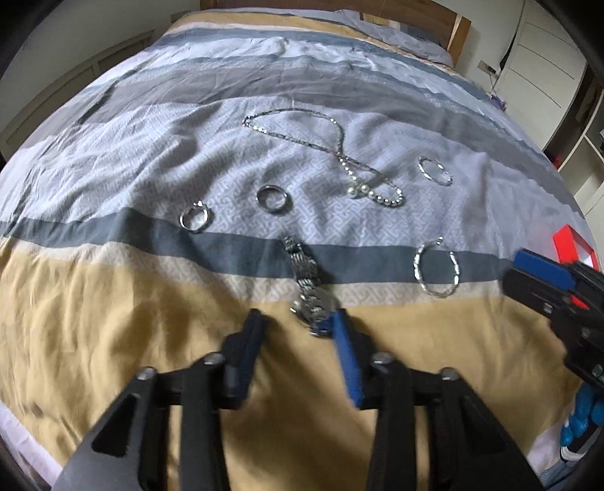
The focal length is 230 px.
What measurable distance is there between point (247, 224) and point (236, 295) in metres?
0.044

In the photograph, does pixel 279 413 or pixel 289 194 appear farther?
pixel 289 194

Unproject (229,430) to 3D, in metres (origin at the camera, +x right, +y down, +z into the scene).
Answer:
(-0.031, 0.077, 0.077)

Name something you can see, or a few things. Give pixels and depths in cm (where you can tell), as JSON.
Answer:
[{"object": "long silver necklace", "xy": [332, 150]}, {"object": "striped bedspread", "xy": [113, 332], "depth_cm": 8.6}, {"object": "twisted silver bangle", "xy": [435, 270]}, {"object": "thin silver bracelet", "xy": [434, 171]}, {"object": "metal watch", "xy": [308, 286], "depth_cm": 12.1}]

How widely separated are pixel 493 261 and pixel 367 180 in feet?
0.420

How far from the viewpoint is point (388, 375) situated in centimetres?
6.7

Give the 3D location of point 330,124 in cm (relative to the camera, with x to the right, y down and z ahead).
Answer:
(3.0, -12.4, 19.7)

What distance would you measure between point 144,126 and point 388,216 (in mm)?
248

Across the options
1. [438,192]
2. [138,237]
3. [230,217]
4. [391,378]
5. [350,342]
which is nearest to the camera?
[391,378]

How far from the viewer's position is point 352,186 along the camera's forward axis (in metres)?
0.157

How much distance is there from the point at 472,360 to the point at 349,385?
95 mm

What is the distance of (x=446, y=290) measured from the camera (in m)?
0.125

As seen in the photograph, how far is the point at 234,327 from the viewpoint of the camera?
4.14 inches

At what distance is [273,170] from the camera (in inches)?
6.18

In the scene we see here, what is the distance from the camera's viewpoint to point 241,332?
9.3 centimetres

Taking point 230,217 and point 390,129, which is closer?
point 230,217

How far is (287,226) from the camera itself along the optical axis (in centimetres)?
13.8

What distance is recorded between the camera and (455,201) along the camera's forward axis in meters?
0.168
